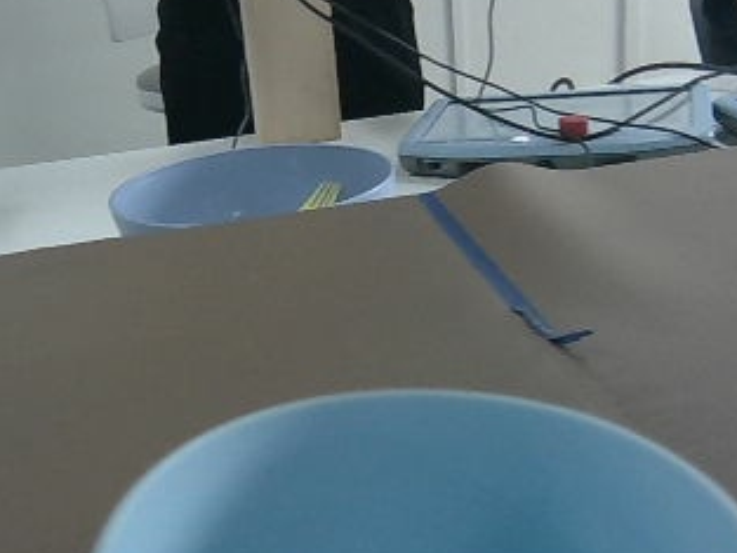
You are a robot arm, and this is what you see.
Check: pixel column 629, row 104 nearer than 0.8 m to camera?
No
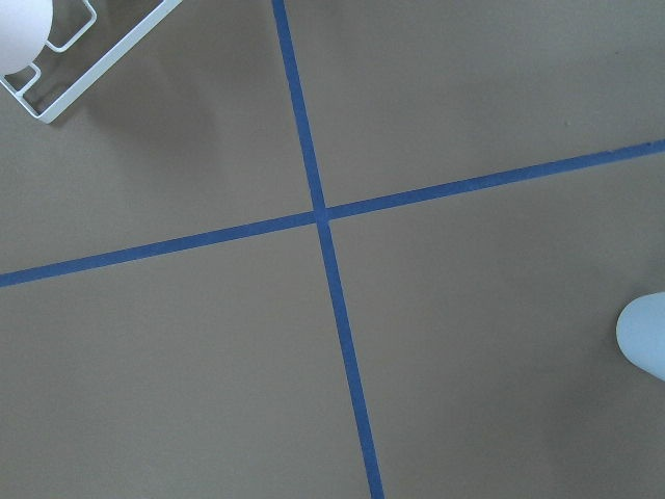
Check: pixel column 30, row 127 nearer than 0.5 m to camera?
Yes
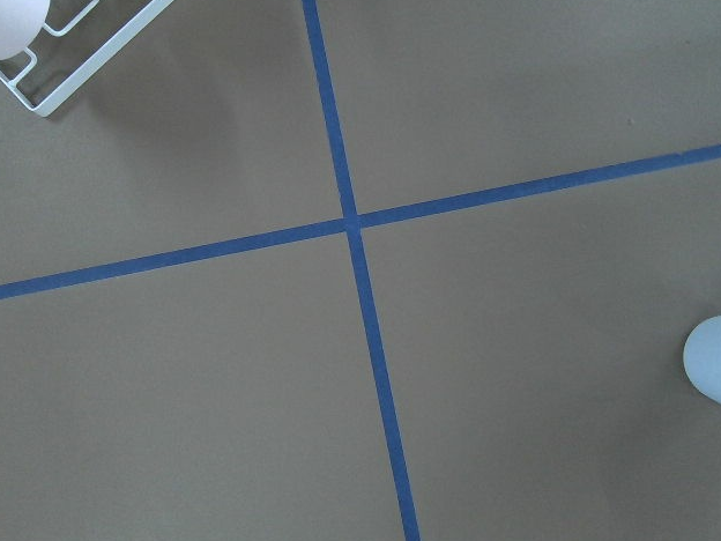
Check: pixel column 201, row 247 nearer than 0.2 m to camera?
No
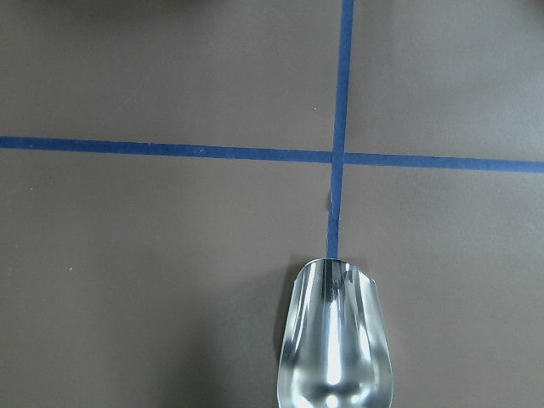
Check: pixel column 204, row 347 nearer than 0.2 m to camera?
No
